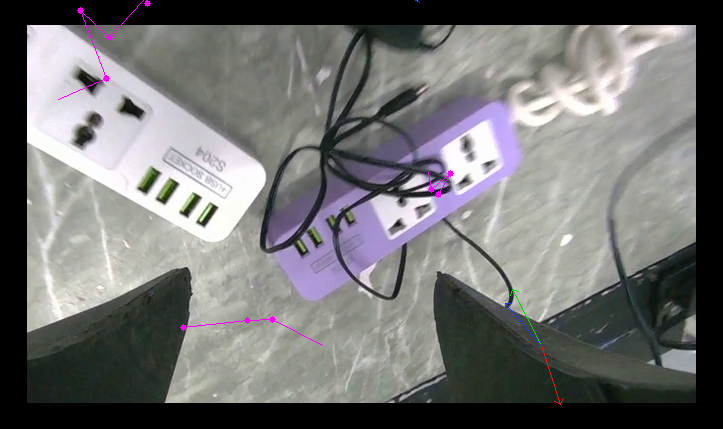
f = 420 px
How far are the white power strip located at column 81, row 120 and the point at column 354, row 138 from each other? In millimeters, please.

142 mm.

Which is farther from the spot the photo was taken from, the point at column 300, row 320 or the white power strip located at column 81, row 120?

The point at column 300, row 320.

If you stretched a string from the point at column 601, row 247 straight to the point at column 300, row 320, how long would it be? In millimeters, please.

268 mm.

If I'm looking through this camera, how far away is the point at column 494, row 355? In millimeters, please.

95 mm.

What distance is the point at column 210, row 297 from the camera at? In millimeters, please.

250 mm.

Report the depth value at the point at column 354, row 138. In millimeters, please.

255 mm.

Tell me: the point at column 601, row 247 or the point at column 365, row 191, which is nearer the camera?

The point at column 365, row 191.

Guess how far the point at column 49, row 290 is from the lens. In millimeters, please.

212 mm.

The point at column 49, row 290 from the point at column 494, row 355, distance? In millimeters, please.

230 mm.

